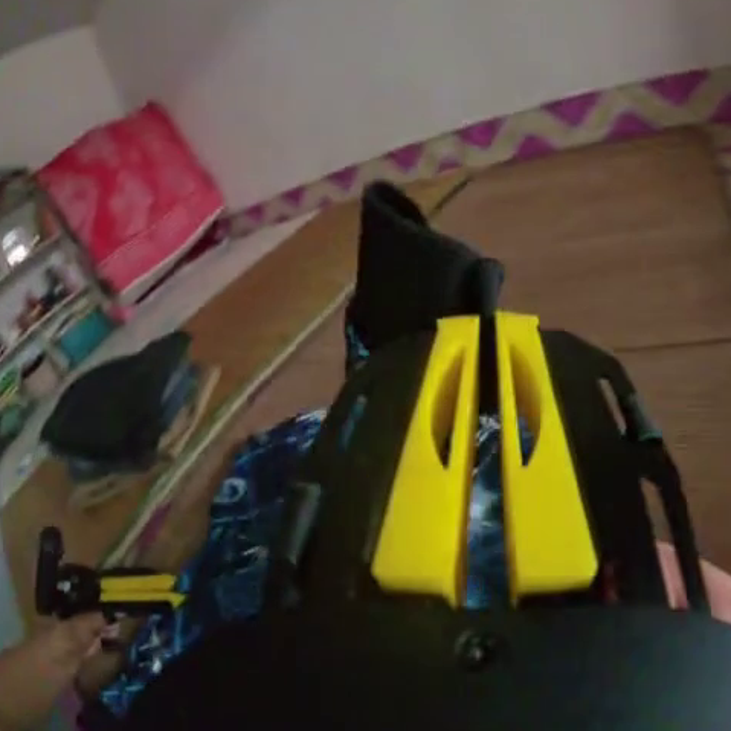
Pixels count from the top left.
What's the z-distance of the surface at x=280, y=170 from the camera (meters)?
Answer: 2.41 meters or so.
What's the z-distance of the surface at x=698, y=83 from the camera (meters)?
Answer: 0.95 meters or so.
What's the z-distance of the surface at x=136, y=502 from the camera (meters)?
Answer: 0.85 meters or so.
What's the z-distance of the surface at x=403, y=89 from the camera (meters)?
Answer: 1.65 meters or so.
